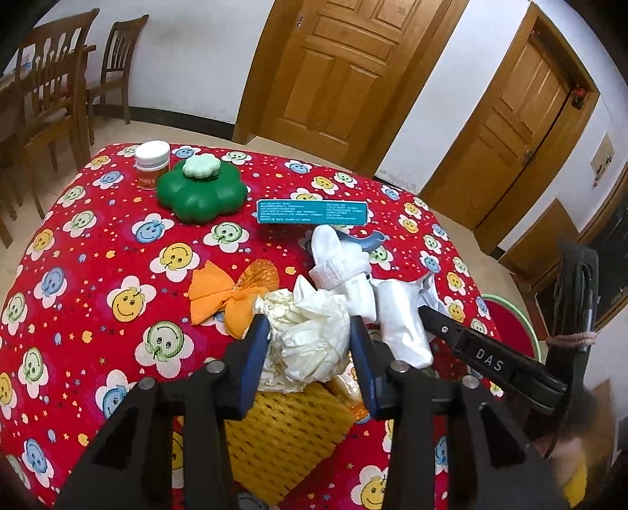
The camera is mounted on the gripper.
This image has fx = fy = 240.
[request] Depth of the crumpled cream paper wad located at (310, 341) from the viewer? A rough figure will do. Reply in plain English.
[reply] 0.1 metres, roughly.
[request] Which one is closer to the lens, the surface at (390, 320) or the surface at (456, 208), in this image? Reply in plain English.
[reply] Closer: the surface at (390, 320)
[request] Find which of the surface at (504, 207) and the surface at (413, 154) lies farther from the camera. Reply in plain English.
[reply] The surface at (504, 207) lies farther out.
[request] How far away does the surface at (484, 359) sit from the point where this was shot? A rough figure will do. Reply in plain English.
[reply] Around 0.1 metres.
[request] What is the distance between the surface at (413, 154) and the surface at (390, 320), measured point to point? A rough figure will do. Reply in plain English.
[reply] Around 1.5 metres, point to point.
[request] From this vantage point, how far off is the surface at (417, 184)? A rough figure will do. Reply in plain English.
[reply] Roughly 1.5 metres from the viewpoint.
